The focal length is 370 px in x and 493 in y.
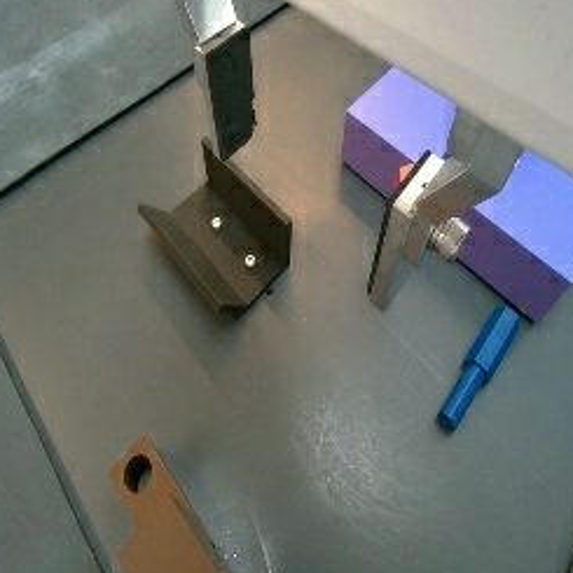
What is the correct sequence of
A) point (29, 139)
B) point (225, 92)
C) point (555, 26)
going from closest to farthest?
point (555, 26) → point (225, 92) → point (29, 139)

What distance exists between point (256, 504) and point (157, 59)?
0.417 m

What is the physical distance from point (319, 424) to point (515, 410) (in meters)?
0.162

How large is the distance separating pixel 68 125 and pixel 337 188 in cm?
31.6

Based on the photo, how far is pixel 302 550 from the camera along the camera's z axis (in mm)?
256

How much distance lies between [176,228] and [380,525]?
0.863 feet

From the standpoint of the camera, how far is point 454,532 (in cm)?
26.2

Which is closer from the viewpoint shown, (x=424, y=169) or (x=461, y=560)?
(x=424, y=169)

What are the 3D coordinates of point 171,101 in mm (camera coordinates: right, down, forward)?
(-147, -178, 462)

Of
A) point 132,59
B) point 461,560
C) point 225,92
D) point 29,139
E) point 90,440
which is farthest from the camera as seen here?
point 132,59

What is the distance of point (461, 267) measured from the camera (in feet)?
1.180

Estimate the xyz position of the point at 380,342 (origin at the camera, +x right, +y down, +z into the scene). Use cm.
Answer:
(8.3, 3.7, 32.4)

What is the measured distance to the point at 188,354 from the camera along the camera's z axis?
0.316 meters

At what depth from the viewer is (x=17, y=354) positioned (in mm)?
313

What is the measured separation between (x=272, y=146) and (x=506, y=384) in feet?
0.985

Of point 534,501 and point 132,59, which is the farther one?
point 132,59

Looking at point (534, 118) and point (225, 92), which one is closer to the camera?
point (534, 118)

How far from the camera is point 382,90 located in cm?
39.0

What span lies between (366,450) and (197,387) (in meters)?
0.141

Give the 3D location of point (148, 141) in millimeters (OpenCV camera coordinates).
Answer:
(-164, -130, 429)

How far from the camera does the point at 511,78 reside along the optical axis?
0.062 m

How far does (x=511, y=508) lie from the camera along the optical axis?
10.59 inches

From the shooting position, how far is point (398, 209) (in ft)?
0.357
